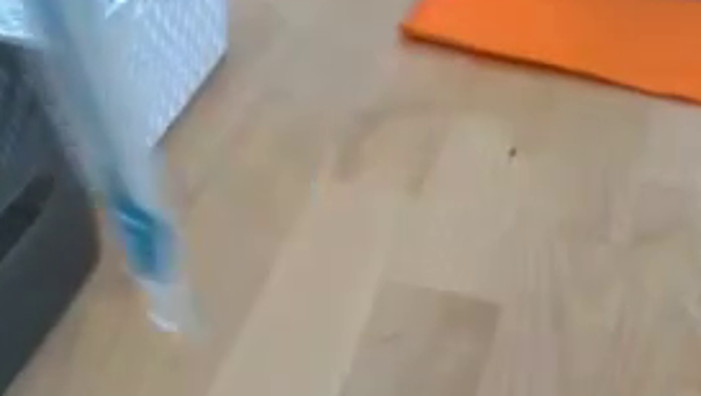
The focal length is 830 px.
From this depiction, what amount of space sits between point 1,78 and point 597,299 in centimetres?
24.7

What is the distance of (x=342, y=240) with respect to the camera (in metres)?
0.353

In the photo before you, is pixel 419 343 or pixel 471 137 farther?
pixel 471 137

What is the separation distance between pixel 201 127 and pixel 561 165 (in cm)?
17.0

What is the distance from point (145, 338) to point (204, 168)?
0.097 m

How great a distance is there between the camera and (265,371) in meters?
0.304

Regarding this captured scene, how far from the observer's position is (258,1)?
0.488m

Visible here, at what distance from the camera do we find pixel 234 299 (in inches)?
12.98

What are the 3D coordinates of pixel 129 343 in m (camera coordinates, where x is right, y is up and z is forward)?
(-0.084, -0.056, 0.314)

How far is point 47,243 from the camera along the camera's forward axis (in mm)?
301

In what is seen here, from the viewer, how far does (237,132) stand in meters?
0.405

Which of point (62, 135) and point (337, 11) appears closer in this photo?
point (62, 135)

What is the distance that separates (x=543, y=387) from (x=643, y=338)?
4.7cm

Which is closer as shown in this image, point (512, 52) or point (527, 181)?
point (527, 181)

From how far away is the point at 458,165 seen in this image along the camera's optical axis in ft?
1.261

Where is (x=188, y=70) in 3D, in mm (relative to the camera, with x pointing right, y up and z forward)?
(-76, 59, 403)

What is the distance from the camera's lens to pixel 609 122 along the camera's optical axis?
0.406 m
